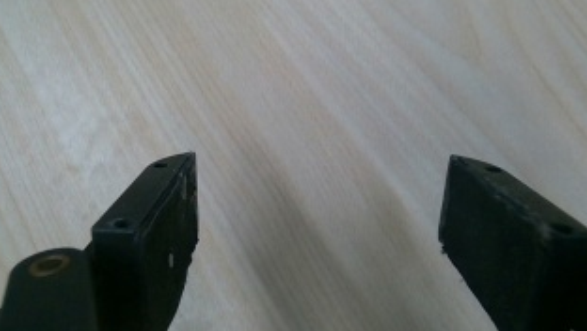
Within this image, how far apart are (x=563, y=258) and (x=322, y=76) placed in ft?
0.301

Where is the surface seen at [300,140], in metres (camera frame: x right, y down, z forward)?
(0.002, -0.008, 0.135)

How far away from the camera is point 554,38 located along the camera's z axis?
5.34 inches

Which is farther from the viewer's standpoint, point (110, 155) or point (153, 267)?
point (110, 155)

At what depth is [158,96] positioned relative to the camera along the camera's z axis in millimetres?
139

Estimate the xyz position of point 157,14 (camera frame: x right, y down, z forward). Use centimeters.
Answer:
(-4.9, -5.5, 14.4)

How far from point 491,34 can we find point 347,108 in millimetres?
55

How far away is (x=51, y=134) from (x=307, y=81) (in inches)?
3.54

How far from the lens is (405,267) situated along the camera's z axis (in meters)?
0.128

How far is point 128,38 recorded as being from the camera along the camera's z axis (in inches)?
5.61

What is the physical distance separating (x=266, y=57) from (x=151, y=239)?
0.288ft

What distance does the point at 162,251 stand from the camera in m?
0.074

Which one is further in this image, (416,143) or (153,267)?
(416,143)

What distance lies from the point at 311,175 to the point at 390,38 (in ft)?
0.177

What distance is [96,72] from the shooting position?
5.54 inches

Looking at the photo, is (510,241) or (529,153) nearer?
(510,241)

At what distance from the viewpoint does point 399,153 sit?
0.133 meters

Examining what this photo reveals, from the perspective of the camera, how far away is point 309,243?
0.130 meters

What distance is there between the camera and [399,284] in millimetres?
127

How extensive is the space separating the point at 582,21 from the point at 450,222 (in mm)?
99

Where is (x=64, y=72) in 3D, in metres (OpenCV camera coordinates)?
(-0.081, -0.033, 0.141)
